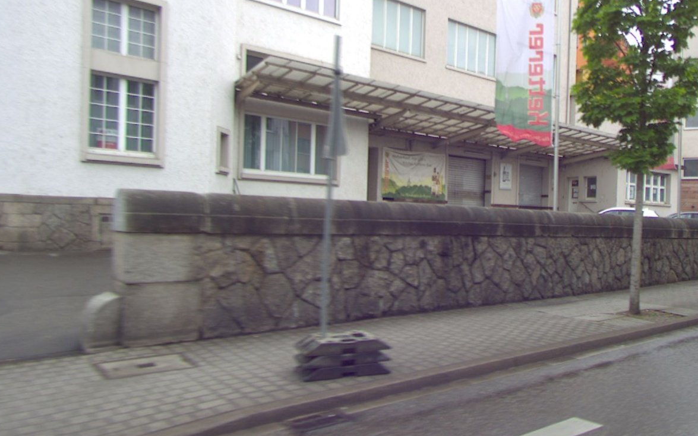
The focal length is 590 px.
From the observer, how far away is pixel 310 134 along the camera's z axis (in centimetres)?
2087

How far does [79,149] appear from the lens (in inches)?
580

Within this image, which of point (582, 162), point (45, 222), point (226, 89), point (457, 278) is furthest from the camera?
point (582, 162)

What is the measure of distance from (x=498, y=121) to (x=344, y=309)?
5.61 meters

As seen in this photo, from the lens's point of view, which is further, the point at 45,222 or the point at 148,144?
the point at 148,144

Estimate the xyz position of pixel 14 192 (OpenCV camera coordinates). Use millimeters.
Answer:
(-7342, -536, 14024)

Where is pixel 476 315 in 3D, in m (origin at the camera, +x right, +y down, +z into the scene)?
(1.84, 1.35, 8.32)

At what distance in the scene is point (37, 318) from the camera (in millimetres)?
7379

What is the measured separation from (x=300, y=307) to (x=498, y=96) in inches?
255

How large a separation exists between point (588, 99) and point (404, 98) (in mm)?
11478

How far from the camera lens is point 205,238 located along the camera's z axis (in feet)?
22.5

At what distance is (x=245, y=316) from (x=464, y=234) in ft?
12.3

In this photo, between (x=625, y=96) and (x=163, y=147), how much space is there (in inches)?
451

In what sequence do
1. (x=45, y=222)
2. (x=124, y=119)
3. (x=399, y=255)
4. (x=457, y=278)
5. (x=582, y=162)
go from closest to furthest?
1. (x=399, y=255)
2. (x=457, y=278)
3. (x=45, y=222)
4. (x=124, y=119)
5. (x=582, y=162)

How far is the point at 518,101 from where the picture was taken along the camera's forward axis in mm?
11761

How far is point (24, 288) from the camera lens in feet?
30.4

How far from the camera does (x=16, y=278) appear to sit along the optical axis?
9995 mm

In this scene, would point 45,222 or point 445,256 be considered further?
point 45,222

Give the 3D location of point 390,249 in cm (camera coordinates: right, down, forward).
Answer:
(60, 43, 832)

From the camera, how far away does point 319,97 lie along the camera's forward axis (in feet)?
65.3

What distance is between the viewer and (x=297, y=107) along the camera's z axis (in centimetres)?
2007

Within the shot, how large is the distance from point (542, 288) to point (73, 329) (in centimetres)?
731

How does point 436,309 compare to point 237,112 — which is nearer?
point 436,309
